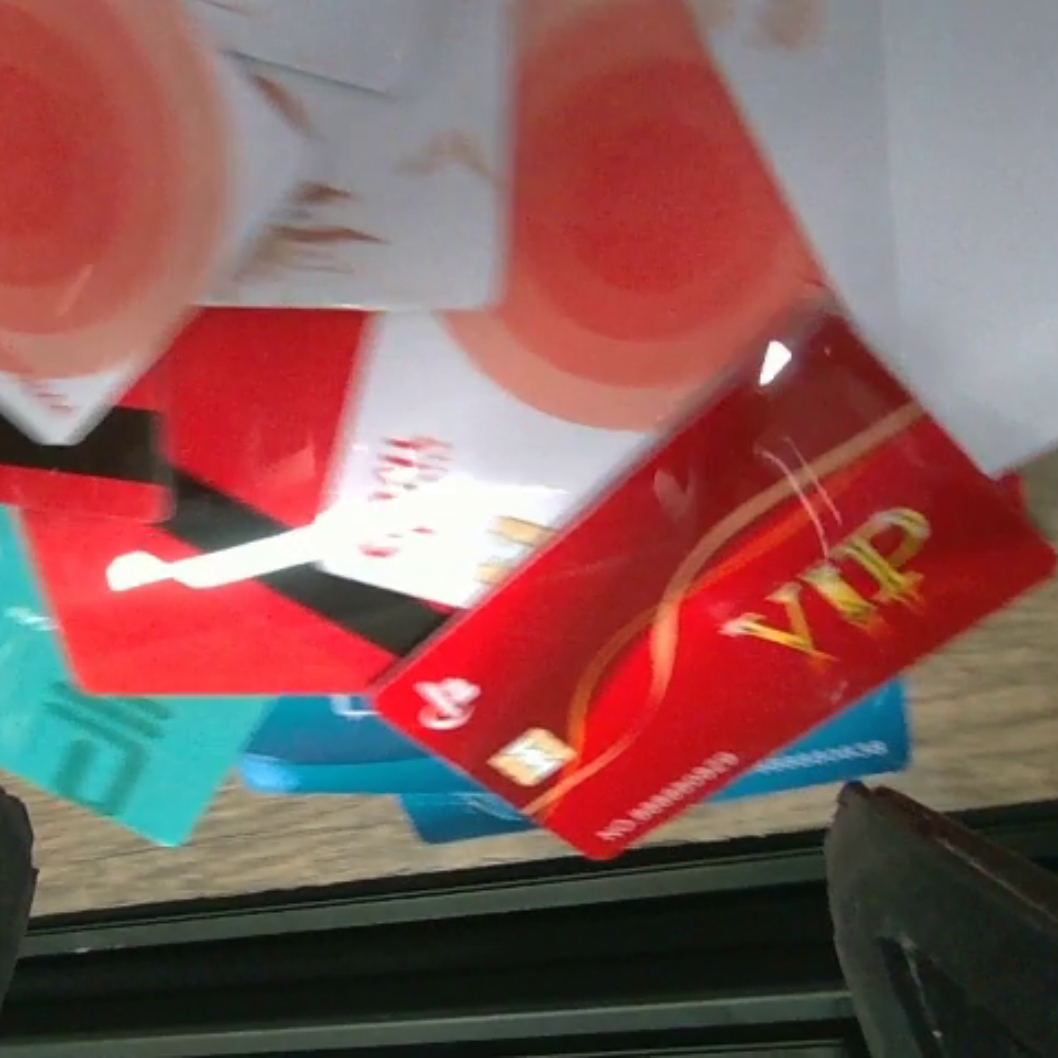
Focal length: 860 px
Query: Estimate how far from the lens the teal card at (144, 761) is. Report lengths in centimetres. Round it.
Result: 16 centimetres.
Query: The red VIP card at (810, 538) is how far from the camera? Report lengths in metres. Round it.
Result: 0.12 metres.
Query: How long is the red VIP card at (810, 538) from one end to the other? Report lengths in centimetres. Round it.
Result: 9 centimetres.
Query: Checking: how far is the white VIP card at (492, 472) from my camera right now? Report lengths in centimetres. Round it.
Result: 12 centimetres.
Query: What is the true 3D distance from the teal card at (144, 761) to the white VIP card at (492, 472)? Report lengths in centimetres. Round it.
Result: 9 centimetres.
